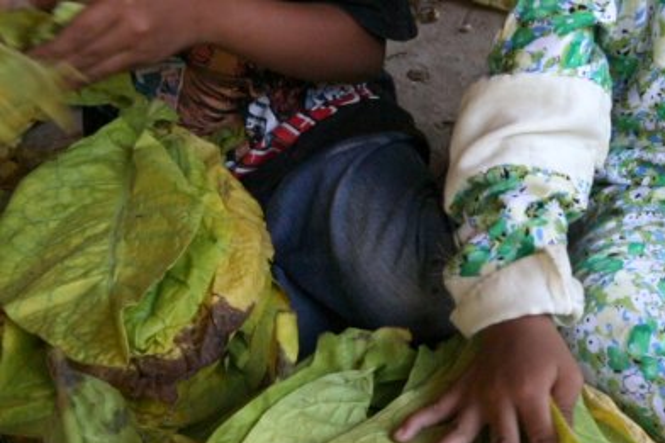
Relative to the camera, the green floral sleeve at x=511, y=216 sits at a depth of ninety-seven centimetres.
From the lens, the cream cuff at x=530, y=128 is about one hundred centimetres away.
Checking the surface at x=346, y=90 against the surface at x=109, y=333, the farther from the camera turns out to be the surface at x=346, y=90.
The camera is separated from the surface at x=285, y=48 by one hundred five centimetres.
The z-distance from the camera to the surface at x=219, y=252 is ninety-five centimetres.
